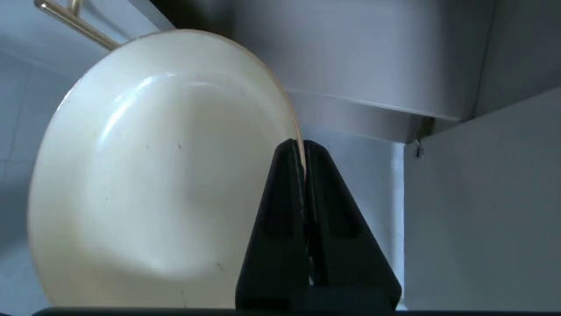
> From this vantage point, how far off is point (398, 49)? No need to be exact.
Roughly 42 centimeters from the viewpoint.
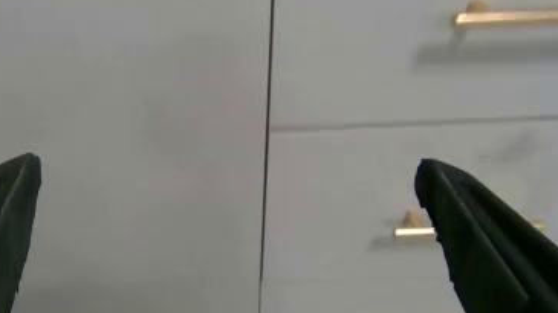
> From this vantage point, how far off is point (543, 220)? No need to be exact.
Roughly 50 centimeters from the viewpoint.
